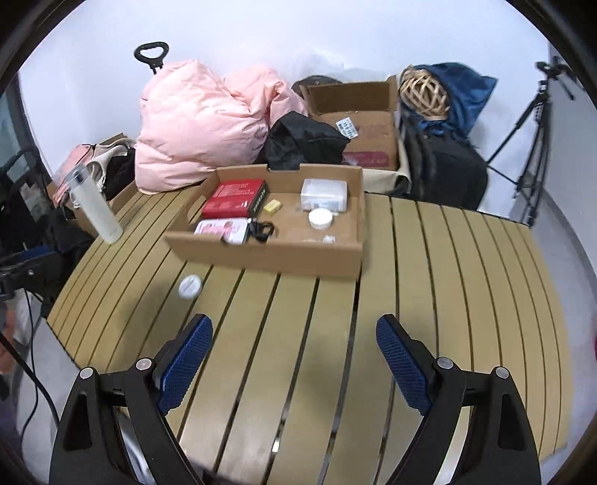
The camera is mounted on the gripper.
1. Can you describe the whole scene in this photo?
A two-fingered gripper reaches over a slatted, tan table holding an open cardboard box of small items. Behind the box are a large pink bundle, dark bags and another cardboard box, with a tripod standing to the right. A clear cylindrical container stands at the left of the table, and the wall behind is pale.
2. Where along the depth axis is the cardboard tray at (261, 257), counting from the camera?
Approx. 30.9 centimetres
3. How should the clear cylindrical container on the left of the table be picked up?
Grip it gently around its sides and keep it upright so that it doesn't tip over.
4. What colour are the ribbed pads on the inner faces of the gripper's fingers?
Blue
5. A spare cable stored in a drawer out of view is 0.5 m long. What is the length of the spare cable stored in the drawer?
The spare cable is 0.5 m long.
